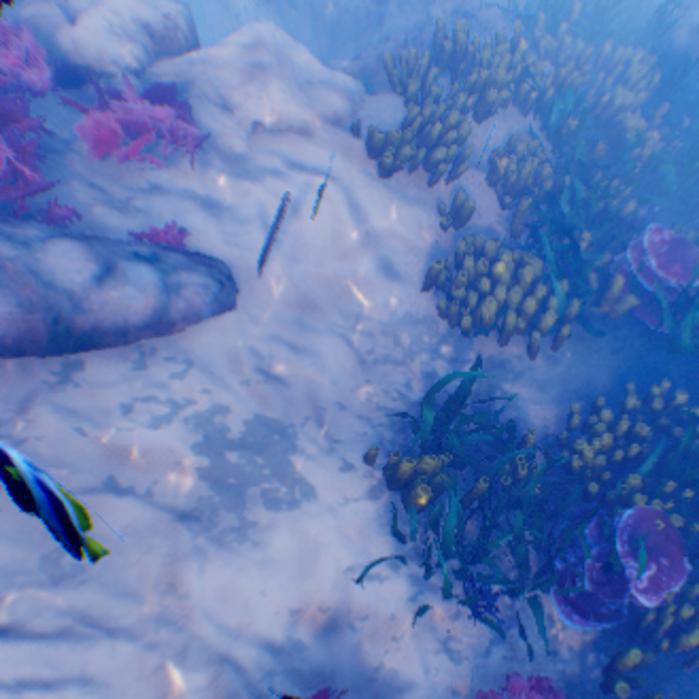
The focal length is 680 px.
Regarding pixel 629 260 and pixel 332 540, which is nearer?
pixel 332 540

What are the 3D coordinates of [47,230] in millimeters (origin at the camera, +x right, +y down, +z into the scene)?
(-2683, -1016, 7099)

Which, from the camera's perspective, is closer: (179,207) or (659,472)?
(659,472)

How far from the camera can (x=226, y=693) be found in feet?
17.8

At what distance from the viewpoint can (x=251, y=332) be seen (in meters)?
7.66

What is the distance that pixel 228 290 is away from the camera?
7.72 meters

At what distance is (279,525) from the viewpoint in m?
6.48

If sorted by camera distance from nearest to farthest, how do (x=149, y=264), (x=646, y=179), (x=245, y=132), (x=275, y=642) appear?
(x=275, y=642), (x=149, y=264), (x=245, y=132), (x=646, y=179)

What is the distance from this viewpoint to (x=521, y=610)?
6.64m

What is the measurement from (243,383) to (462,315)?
2.82 meters

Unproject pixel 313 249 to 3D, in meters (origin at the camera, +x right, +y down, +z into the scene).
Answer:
(-0.36, -1.13, 8.55)

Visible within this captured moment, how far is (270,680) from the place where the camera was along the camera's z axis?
18.3ft

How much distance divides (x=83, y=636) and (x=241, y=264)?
4.21 metres

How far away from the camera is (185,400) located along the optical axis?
6964 millimetres

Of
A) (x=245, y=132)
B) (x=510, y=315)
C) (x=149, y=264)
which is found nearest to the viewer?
(x=149, y=264)

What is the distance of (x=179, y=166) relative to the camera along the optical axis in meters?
8.75

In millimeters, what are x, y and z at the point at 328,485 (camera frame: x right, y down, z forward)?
(-188, 1402, 6923)

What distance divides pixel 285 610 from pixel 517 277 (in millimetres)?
4855

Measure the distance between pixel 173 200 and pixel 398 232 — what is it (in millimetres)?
2646

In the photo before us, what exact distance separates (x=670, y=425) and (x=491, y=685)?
3789mm

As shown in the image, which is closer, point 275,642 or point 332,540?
point 275,642

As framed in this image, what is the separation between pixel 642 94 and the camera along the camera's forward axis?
11.6m

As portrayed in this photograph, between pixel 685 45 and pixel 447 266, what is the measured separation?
417 inches
